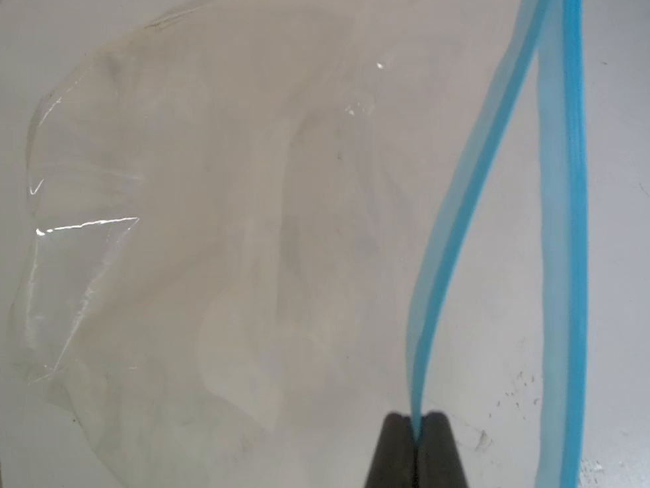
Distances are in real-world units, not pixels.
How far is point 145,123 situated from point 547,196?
0.937 ft

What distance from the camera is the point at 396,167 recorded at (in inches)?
10.07

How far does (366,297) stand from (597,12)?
0.646 feet

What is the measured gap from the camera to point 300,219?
0.285 meters

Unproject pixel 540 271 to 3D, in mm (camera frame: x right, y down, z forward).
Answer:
(113, 14, 216)

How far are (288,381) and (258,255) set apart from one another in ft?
0.242

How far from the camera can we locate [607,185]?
0.201 m

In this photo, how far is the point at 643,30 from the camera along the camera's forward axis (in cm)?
19.2

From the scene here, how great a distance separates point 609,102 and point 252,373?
0.833ft

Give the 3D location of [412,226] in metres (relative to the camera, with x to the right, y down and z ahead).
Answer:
(0.052, -0.010, 0.250)

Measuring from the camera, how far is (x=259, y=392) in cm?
29.4

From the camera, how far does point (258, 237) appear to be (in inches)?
11.77

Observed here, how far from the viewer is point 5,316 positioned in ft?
1.320

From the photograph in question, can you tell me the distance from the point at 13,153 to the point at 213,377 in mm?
255

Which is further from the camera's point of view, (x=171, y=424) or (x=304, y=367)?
(x=171, y=424)

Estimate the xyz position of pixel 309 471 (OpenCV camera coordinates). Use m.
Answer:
(-0.005, 0.120, 0.277)

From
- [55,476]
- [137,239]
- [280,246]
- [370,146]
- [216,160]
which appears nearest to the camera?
[370,146]

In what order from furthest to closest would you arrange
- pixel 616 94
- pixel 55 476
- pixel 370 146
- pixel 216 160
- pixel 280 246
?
pixel 55 476 > pixel 216 160 > pixel 280 246 > pixel 370 146 > pixel 616 94

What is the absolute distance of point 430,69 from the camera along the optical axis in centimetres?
24.7

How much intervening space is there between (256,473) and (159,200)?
17.9 centimetres

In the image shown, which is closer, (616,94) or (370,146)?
(616,94)

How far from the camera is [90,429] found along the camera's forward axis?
356 mm

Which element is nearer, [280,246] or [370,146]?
[370,146]
